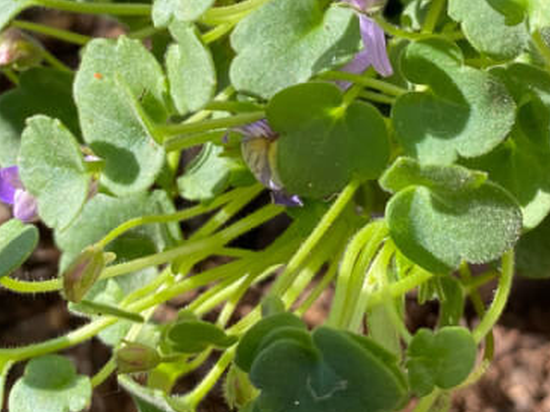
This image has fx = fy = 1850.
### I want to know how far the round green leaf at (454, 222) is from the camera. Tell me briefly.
23.2cm from the camera.

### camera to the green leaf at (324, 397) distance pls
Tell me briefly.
Close to 21.9cm.

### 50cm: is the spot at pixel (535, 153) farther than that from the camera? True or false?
false

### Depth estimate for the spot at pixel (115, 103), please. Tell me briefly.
Roughly 24.4cm from the viewpoint.

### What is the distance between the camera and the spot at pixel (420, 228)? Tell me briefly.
Estimated at 23.4cm.

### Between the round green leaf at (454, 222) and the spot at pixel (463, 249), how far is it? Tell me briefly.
Best guess: 0.4cm.

